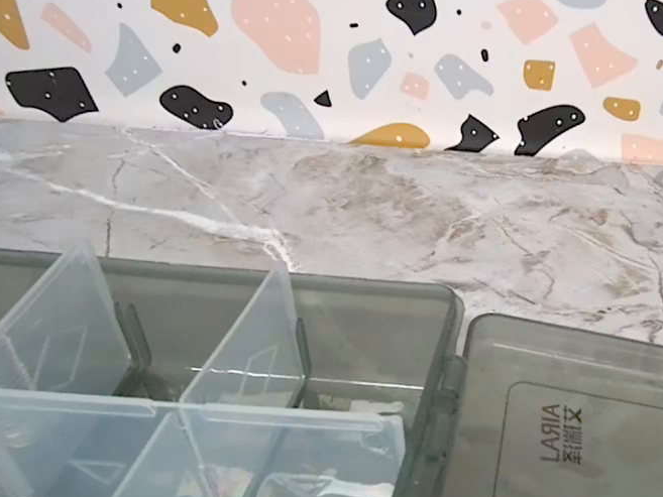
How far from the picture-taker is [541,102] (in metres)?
0.46

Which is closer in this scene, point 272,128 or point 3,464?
point 3,464

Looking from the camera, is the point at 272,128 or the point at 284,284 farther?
the point at 272,128

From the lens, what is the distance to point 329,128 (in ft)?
1.72

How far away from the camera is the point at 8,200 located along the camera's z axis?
0.45 meters

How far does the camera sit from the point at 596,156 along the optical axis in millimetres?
462

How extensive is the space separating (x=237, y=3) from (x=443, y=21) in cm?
13.4

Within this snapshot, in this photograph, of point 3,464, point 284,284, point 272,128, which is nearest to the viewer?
point 3,464

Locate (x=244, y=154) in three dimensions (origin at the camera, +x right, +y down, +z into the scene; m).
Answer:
(-0.047, -0.053, 0.475)

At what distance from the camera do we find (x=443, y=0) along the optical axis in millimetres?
456

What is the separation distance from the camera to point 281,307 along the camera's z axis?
0.873 ft

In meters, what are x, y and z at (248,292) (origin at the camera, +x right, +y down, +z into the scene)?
(-0.027, 0.017, 0.281)

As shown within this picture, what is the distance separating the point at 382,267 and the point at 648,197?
16.7 cm

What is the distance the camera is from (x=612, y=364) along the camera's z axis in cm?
24.8

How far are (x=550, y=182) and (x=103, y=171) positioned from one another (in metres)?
0.26

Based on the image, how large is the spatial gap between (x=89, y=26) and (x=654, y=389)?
446 millimetres

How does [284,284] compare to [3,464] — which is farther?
[284,284]

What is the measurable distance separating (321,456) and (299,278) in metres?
0.08

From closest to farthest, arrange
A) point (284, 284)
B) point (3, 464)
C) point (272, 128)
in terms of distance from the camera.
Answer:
point (3, 464), point (284, 284), point (272, 128)

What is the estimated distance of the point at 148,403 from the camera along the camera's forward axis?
0.697ft

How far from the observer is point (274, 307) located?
26.2cm

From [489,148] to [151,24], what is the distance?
0.23 metres

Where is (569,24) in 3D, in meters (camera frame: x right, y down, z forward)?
(0.153, -0.138, 0.434)
